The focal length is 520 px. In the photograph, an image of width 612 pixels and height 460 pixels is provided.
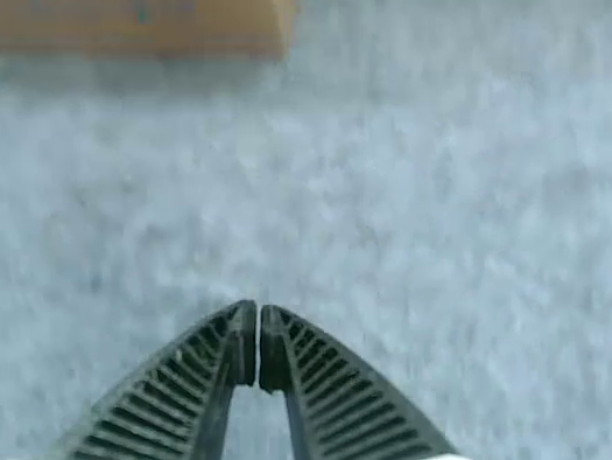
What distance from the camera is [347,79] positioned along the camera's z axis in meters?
0.224

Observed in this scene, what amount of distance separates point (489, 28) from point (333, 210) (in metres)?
0.111

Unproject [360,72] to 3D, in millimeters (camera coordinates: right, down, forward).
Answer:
(24, -68, 225)

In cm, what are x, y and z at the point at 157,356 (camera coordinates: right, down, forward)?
(-2.9, 2.4, 10.3)

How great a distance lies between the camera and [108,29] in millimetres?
240

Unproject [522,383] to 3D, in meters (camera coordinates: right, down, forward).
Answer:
(0.065, 0.046, 0.161)

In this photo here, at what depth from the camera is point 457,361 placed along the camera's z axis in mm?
166

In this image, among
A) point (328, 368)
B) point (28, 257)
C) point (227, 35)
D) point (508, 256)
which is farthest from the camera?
point (227, 35)

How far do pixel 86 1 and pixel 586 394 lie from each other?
0.792 feet

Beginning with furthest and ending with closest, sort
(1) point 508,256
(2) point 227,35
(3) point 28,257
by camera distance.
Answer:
(2) point 227,35 → (3) point 28,257 → (1) point 508,256

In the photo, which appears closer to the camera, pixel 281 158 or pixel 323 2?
pixel 281 158

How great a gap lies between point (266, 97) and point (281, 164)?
0.119 ft

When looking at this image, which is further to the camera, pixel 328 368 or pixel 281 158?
pixel 281 158

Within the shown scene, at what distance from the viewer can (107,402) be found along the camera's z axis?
0.089 m

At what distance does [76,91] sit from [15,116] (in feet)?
0.097

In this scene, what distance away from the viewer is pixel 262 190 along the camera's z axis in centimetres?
20.4

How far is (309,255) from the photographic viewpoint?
0.189m

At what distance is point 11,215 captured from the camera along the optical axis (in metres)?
0.214

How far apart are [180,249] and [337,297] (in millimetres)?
62

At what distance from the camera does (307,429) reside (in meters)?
0.087

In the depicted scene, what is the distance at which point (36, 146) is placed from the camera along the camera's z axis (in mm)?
229

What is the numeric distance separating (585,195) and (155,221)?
158mm
